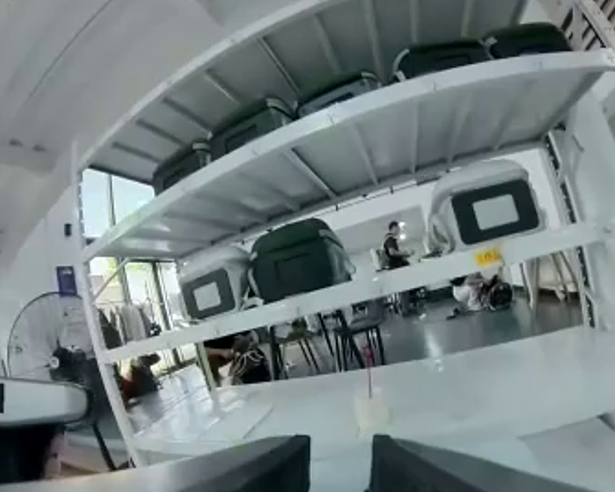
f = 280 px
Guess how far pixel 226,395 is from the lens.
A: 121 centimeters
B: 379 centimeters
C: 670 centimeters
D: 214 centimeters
A: 121 centimeters

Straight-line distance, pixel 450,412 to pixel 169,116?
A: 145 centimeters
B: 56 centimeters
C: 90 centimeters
A: 145 centimeters

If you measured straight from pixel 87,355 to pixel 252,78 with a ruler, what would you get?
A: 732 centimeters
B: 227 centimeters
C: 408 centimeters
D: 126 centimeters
C: 408 centimeters

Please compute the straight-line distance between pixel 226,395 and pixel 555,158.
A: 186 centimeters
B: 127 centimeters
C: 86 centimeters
A: 186 centimeters

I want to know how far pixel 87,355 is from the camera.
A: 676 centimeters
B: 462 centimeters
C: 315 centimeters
C: 315 centimeters

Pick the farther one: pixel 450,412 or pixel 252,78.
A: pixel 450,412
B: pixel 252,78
B: pixel 252,78

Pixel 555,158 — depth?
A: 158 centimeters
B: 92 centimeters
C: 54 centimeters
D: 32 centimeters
B: 92 centimeters

